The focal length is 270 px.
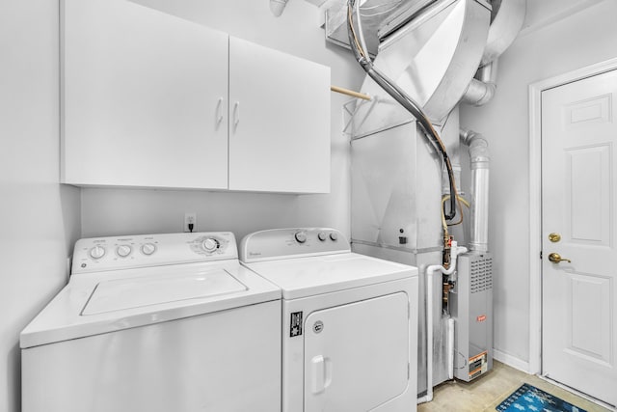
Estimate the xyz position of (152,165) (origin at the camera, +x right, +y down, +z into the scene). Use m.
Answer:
(-0.73, -0.19, 1.29)

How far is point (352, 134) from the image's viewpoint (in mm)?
2383

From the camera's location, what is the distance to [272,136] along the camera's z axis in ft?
5.23

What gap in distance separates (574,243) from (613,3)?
1.63 meters

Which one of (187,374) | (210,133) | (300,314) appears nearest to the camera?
(187,374)

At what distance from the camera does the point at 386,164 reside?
6.64 feet

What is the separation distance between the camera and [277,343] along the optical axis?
3.56ft

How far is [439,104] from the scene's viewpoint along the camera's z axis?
1.86 meters

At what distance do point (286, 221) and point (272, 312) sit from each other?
104 centimetres

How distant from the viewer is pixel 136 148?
1.25 metres

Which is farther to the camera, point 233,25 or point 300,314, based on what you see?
point 233,25

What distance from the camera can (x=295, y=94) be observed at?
1671mm

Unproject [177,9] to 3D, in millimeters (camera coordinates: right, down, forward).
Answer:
(-810, -1219, 1693)

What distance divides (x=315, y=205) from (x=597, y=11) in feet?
7.76

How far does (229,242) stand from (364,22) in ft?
6.59

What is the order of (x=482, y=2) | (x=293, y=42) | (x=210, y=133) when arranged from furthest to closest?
(x=293, y=42) → (x=482, y=2) → (x=210, y=133)

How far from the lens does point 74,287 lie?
44.8 inches

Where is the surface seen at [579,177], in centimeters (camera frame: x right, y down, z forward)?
(196, -21, 197)

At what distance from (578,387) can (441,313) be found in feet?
3.74

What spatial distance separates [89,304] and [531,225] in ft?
9.30

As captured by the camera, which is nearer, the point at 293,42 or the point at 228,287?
the point at 228,287

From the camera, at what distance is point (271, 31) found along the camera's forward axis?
2012 millimetres

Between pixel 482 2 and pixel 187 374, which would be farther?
pixel 482 2
